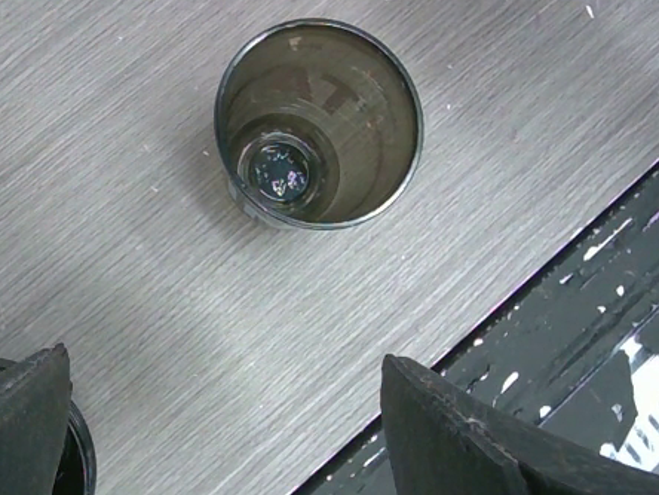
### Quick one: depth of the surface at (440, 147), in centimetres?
38.7

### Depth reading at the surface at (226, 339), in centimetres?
34.1

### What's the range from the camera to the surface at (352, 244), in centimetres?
36.6

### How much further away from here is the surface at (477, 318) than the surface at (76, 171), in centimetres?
5.1

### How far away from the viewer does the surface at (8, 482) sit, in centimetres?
10.0

